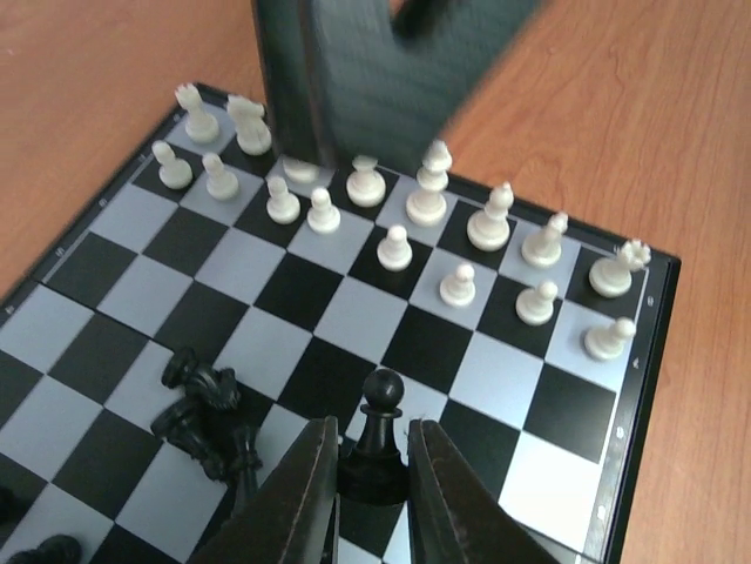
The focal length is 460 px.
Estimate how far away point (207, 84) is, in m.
0.29
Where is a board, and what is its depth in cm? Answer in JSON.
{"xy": [493, 364], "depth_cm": 19.5}
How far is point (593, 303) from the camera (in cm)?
20.7
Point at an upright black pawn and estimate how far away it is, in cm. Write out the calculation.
Position in the image: (379, 411)
Edge pixels: (373, 370), (373, 504)
Size in pixels = 504 − 370 = 134 px
Real size ≈ 2.5 cm
Depth = focal length × real size / size in pixels = 460 × 2.5 / 134 = 8.6 cm
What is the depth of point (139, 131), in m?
0.27
